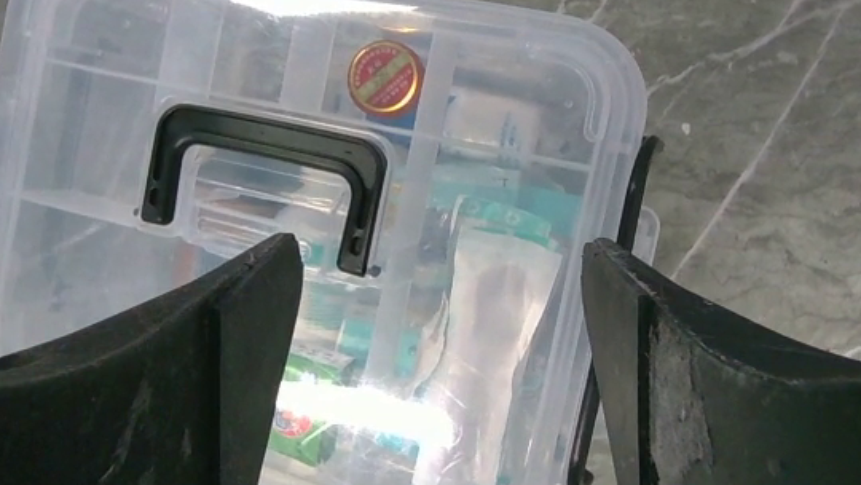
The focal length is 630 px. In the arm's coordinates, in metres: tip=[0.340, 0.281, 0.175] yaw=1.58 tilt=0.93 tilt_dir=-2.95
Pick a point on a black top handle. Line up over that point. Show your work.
Black top handle: at (275, 133)
Spot straight below the gripper: (484, 233)
Error right in the image: about -0.064 m
Error up in the image: about 0.030 m
Image right, in the arm's axes = (cos(yaw), sin(yaw)) = (cos(1.58), sin(1.58)) = (-0.009, 1.000)
Image up, in the arm's axes = (-sin(yaw), cos(yaw)) = (-1.000, -0.009)
Move = error right * image right + error up * image up = -0.064 * (-0.009, 1.000) + 0.030 * (-1.000, -0.009) = (-0.029, -0.064) m
Target = tip + move = (0.340, 0.281) + (-0.029, -0.064) = (0.311, 0.217) m
Distance to move = sqrt((-0.029)^2 + (-0.064)^2) = 0.070 m
Lined up to begin with (within 0.02 m)? 0.070 >= 0.02, so no
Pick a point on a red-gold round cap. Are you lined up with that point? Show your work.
Red-gold round cap: at (385, 77)
Spot straight below the gripper: (484, 233)
Error right in the image: about -0.029 m
Error up in the image: about 0.046 m
Image right, in the arm's axes = (cos(yaw), sin(yaw)) = (cos(1.58), sin(1.58)) = (-0.009, 1.000)
Image up, in the arm's axes = (-sin(yaw), cos(yaw)) = (-1.000, -0.009)
Move = error right * image right + error up * image up = -0.029 * (-0.009, 1.000) + 0.046 * (-1.000, -0.009) = (-0.046, -0.029) m
Target = tip + move = (0.340, 0.281) + (-0.046, -0.029) = (0.294, 0.252) m
Distance to move = sqrt((-0.046)^2 + (-0.029)^2) = 0.054 m
Lined up (within 0.02 m)? 0.054 >= 0.02, so no
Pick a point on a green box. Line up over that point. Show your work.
Green box: at (306, 433)
Spot straight below the gripper: (484, 233)
Error right in the image: about -0.057 m
Error up in the image: about -0.064 m
Image right, in the arm's axes = (cos(yaw), sin(yaw)) = (cos(1.58), sin(1.58)) = (-0.009, 1.000)
Image up, in the arm's axes = (-sin(yaw), cos(yaw)) = (-1.000, -0.009)
Move = error right * image right + error up * image up = -0.057 * (-0.009, 1.000) + (-0.064) * (-1.000, -0.009) = (0.065, -0.056) m
Target = tip + move = (0.340, 0.281) + (0.065, -0.056) = (0.405, 0.225) m
Distance to move = sqrt(0.065^2 + (-0.056)^2) = 0.086 m
Lined up to begin with (within 0.02 m)? 0.086 >= 0.02, so no
